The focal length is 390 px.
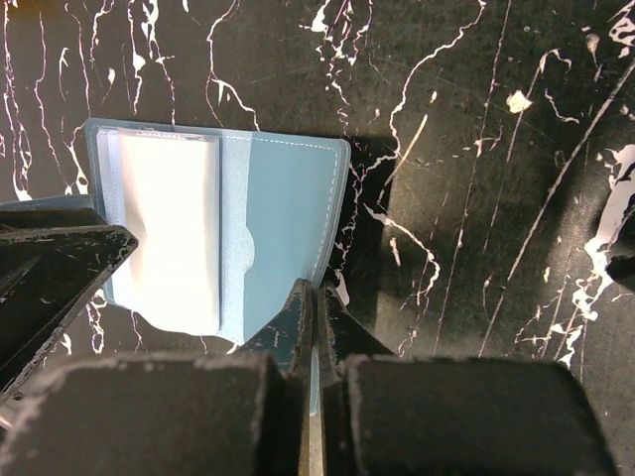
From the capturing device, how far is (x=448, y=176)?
5.34 inches

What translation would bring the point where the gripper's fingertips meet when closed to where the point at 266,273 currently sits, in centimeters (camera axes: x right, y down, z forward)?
(-2.3, -0.5, 2.8)

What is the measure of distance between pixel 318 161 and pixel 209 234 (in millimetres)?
65

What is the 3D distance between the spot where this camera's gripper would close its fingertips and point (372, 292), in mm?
25

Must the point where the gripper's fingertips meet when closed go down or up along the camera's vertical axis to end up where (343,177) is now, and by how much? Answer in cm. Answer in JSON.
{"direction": "up", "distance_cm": 4.5}

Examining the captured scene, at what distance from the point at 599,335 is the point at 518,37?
0.325ft

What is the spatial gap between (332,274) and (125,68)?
0.14m

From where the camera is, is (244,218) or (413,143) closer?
(413,143)

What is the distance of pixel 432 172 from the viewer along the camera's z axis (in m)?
0.14

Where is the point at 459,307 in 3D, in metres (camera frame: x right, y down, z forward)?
(0.052, 0.025, 0.145)

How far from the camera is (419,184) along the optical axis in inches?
5.55

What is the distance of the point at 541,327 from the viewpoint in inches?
5.26

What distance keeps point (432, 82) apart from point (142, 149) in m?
0.13

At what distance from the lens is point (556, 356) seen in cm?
13.4

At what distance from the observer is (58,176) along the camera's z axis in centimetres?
23.5

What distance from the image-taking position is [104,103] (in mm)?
203

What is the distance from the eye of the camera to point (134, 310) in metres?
0.23

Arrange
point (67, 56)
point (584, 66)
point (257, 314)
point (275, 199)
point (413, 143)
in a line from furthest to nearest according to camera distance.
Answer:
point (67, 56), point (257, 314), point (275, 199), point (413, 143), point (584, 66)

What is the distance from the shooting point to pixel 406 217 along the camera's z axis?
0.15m

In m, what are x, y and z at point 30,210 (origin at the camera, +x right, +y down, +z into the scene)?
(-0.137, -0.015, 0.181)

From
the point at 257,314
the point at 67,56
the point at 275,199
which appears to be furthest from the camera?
the point at 67,56

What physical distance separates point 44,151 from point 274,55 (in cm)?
17.2

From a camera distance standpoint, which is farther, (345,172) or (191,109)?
(191,109)

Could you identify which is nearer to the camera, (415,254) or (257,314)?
(415,254)

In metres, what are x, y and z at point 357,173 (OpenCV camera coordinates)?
(0.014, -0.027, 0.150)

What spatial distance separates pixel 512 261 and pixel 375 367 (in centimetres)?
11.6

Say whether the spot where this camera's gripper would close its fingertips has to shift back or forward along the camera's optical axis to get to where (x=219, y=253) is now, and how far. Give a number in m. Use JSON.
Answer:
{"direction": "forward", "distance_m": 0.037}
